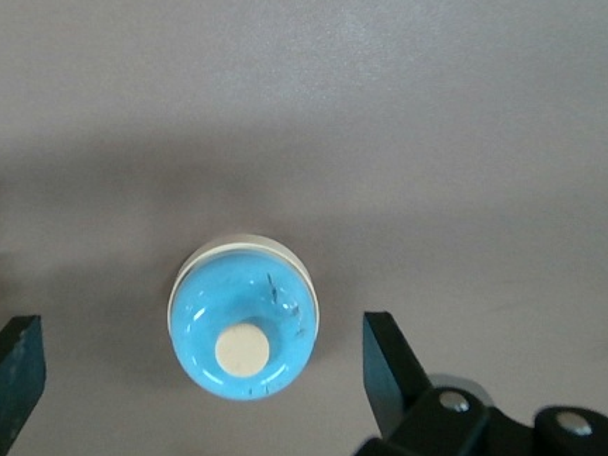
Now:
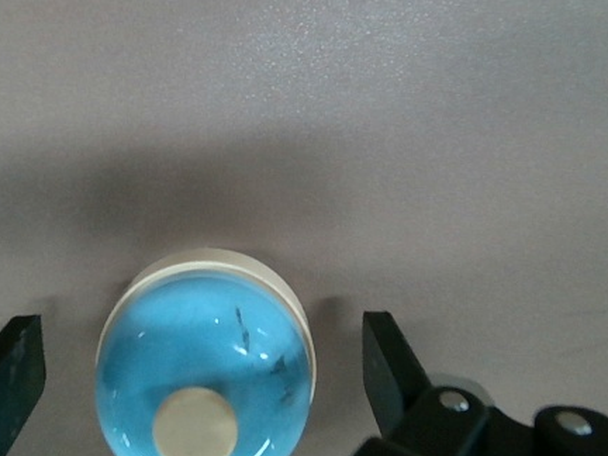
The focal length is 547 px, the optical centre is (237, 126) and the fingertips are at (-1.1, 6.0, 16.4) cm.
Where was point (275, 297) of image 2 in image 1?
[290, 267]
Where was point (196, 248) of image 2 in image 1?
[234, 233]
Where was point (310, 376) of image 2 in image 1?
[315, 319]
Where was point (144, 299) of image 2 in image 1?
[202, 268]
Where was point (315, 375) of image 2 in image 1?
[319, 318]
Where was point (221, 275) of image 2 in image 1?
[254, 252]
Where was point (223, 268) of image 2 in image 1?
[255, 247]
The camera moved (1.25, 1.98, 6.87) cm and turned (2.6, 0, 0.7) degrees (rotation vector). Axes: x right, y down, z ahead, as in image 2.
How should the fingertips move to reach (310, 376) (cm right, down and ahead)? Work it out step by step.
Match in image 1: (315, 319)
Lens distortion: small
With the camera's turn undone = (315, 319) rotated by (-2.6, 0, -0.7) degrees = (319, 346)
Shift in y = 346 - 376 = -30 px
Pixels from centre = 346 - 126 = 220 px
Depth = (focal length × move down - pixels from centre × move ahead) / shift = (547 × 1.98 - 220 × 6.87) / (-30) = (1083.06 - 1511.4) / (-30) = -428.34 / (-30) = 14.3 cm
Right of the camera = (x - centre x) × depth / focal length = (310 - 237) × 14.3 / 547 = 1.9 cm
Down from the camera = (y - centre y) × depth / focal length = (376 - 126) × 14.3 / 547 = 6.5 cm
Offset = (right, down, depth) - fingertips = (1.9, 6.5, 14.3) - (-1.1, 6.0, 16.4) = (3.0, 0.5, -2.1) cm
Is that point where the fingertips would close? maybe
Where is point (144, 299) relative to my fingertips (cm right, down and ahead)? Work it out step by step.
Match in image 1: (202, 268)
Lens distortion: small
With the camera's turn undone = (202, 268) rotated by (-2.6, 0, -0.7) degrees = (203, 295)
Shift in x = 203 - 144 = 59 px
Pixels from centre = 203 - 237 = -34 px
Depth = (focal length × move right - pixels from centre × move ahead) / shift = (547 × 1.25 - (-34) × 6.87) / 59 = (683.75 - (-233.58)) / 59 = 917.33 / 59 = 15.5 cm
Right of the camera = (x - centre x) × depth / focal length = (144 - 237) × 15.5 / 547 = -2.6 cm
Down from the camera = (y - centre y) × depth / focal length = (299 - 126) × 15.5 / 547 = 4.9 cm
Offset = (right, down, depth) - fingertips = (-2.6, 4.9, 15.5) - (-1.1, 6.0, 16.4) = (-1.5, -1.1, -0.9) cm
Is that point where the fingertips would close? maybe
